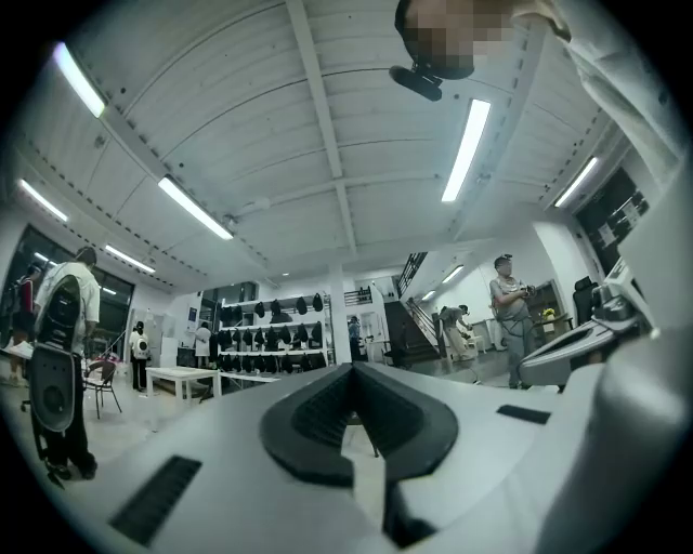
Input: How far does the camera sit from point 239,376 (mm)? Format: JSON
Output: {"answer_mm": 1937}
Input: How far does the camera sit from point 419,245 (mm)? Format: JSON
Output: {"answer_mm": 2969}
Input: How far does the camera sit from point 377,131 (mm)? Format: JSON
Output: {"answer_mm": 1273}
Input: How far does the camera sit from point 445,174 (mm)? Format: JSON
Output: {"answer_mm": 1741}
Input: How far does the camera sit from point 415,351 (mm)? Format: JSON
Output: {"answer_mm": 4224}
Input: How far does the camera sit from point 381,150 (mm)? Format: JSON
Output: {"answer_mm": 1477}
